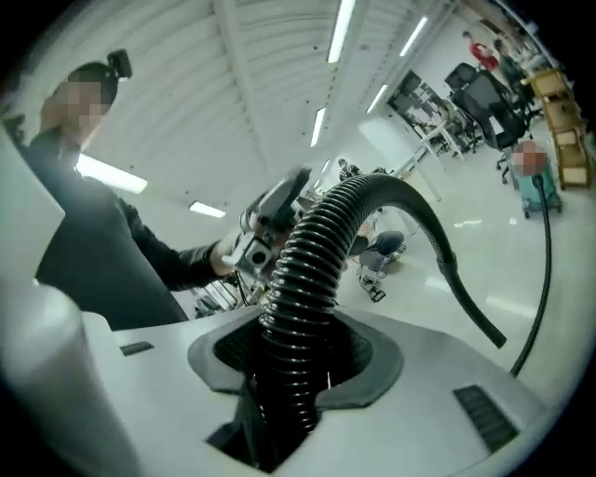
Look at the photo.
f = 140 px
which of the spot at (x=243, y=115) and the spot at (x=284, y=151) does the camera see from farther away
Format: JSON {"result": "spot at (x=284, y=151)"}
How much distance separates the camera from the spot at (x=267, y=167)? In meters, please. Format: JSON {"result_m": 3.50}
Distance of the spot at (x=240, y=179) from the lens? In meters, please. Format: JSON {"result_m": 3.18}
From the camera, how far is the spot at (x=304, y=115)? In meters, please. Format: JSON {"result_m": 2.63}
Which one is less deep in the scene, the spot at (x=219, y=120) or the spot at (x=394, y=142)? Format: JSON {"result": "spot at (x=219, y=120)"}
